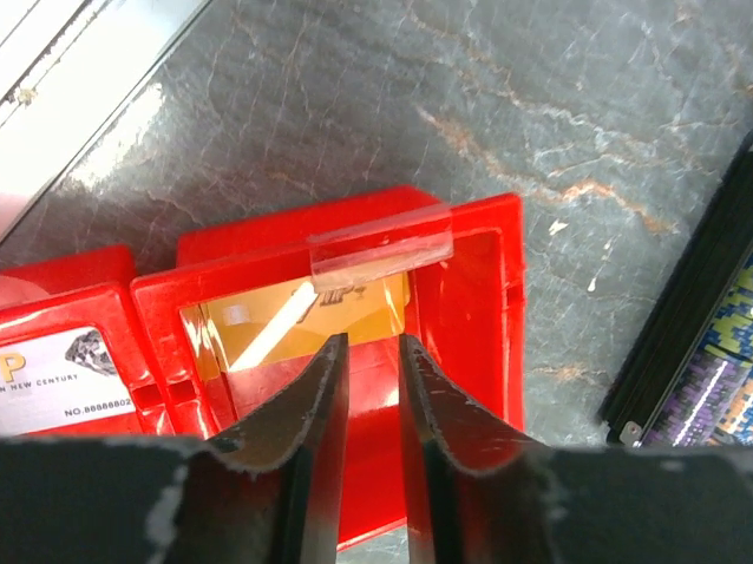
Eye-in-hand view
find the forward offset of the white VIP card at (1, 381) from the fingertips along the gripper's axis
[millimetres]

approx. 14 mm

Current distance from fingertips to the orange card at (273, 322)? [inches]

approx. 3.2 in

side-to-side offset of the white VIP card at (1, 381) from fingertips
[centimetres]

left by 14.3 cm

